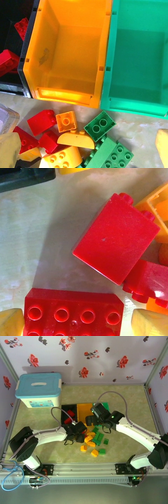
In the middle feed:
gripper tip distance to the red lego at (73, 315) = 0.6 cm.
